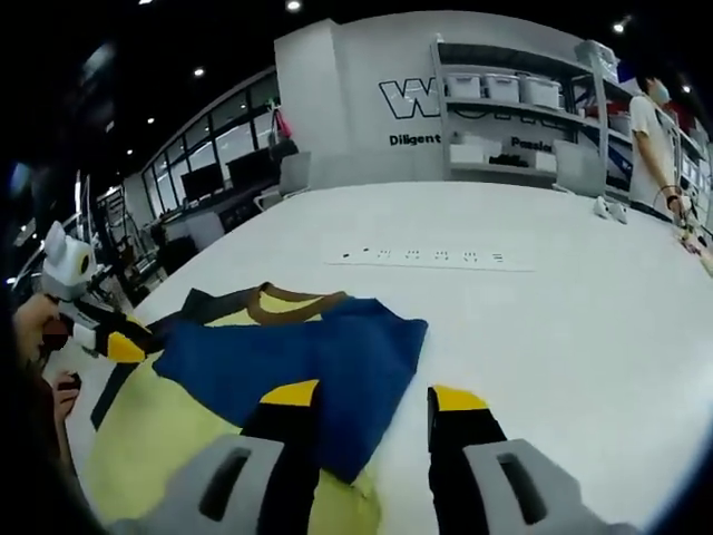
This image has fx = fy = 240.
What is the Euclidean distance between the point at column 423, row 168 and the point at column 408, row 408, in cm?
Answer:
250.2
Next: depth of the point at column 235, row 139 minus depth of the point at column 204, row 438. In cm, please.
Answer:
272.6
ok so the point at column 408, row 408 and the point at column 391, row 287, which one is further away from the camera in this shot
Answer:
point at column 391, row 287
is the point at column 310, row 340 nearer to camera compared to the point at column 478, row 287
Answer:
yes
